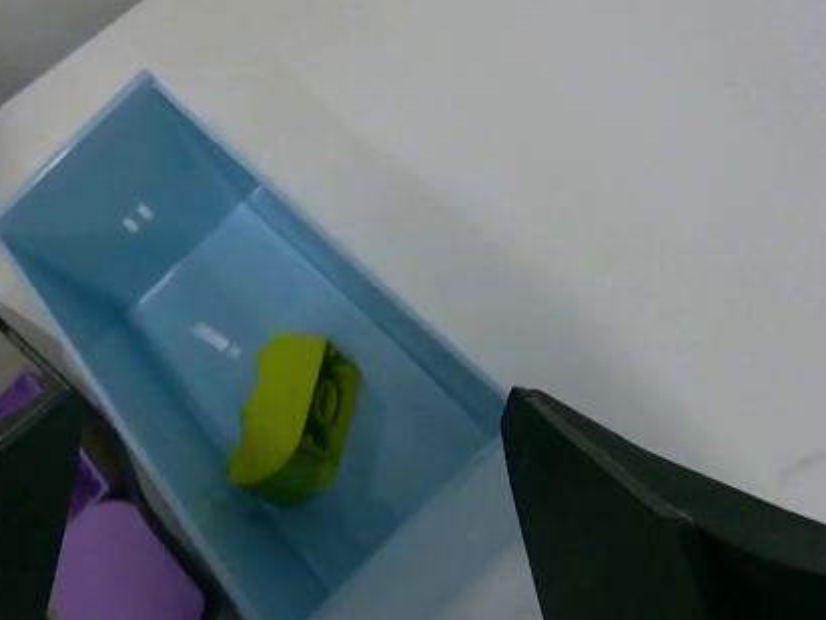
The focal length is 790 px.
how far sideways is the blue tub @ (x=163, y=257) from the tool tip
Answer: Left: 5.0 cm
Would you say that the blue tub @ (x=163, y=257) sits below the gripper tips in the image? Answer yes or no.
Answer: No
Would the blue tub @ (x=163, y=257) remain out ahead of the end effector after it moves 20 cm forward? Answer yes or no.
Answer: No
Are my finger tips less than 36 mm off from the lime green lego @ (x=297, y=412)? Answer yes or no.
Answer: No
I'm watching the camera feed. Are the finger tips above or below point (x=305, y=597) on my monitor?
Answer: Above
